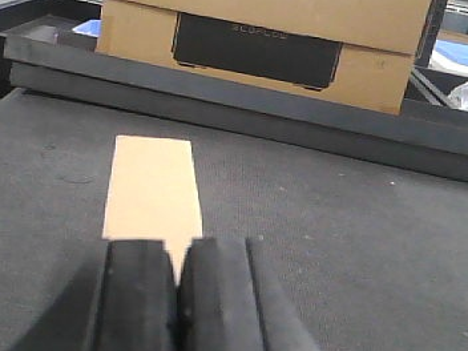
Holding which one near the lens would still let the robot see more of the scene, the package or the black rectangle?

The black rectangle.

Centered and lined up on top of the package, would the black rectangle extend past both ends of it?

No.

For the shortest reach from an image edge to the package, should the arm enter from the right or left edge?

Right.

